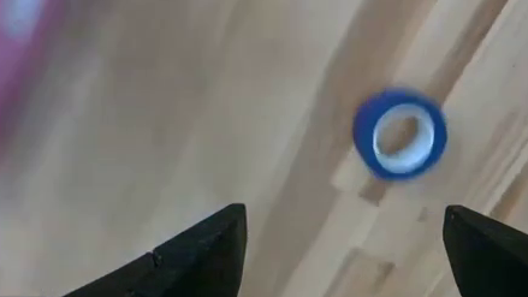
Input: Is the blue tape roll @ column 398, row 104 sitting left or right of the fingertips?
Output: right
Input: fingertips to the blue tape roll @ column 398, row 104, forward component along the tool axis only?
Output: about 15.4 centimetres
